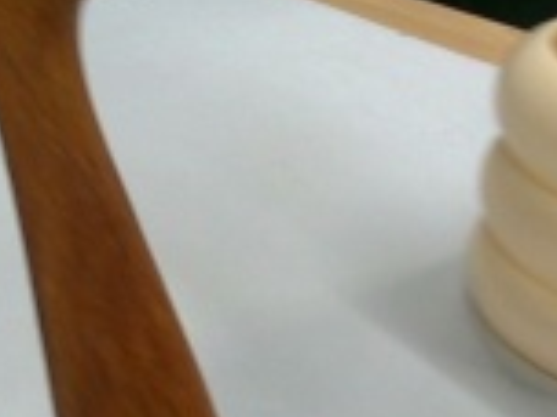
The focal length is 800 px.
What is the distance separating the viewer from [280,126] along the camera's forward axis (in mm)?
418

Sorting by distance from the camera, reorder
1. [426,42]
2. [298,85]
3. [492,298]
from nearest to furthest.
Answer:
[492,298] → [298,85] → [426,42]

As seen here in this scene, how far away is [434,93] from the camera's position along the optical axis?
450 mm

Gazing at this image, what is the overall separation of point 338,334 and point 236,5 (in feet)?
1.099

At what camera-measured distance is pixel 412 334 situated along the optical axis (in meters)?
0.291

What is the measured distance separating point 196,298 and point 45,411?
74 mm

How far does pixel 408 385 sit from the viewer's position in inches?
10.70

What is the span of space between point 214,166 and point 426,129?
0.112m

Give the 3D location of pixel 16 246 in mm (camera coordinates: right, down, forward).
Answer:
(-111, 16, 327)

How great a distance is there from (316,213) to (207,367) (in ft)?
0.338

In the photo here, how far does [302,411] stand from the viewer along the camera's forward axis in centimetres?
26.1

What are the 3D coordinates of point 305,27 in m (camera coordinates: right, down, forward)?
(0.016, -0.120, 0.528)

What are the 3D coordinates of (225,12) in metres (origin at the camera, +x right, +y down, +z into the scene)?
(-0.038, -0.137, 0.553)

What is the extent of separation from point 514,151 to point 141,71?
272 mm

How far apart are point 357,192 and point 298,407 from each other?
131 mm

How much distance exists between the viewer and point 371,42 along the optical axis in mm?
509

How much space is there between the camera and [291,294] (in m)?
0.308

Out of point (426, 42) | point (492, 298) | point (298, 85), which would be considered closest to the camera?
point (492, 298)

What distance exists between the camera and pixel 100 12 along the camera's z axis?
55.3 centimetres

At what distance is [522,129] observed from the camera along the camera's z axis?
0.249m

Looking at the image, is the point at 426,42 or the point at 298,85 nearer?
the point at 298,85
